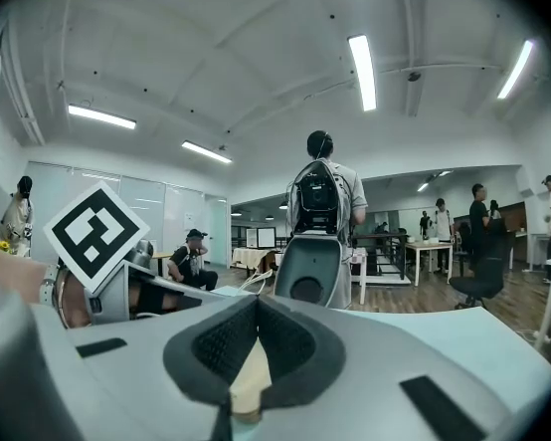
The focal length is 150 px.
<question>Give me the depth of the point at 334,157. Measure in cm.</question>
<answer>324.7 centimeters</answer>
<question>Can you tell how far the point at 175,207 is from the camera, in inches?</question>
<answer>130.9 inches</answer>
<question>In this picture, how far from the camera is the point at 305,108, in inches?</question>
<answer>112.6 inches</answer>
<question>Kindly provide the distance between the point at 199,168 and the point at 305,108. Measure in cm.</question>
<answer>328.5 centimeters</answer>
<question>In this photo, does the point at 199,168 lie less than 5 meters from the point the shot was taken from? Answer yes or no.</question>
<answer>Yes</answer>
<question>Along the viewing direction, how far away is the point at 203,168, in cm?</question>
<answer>412.0 centimeters</answer>
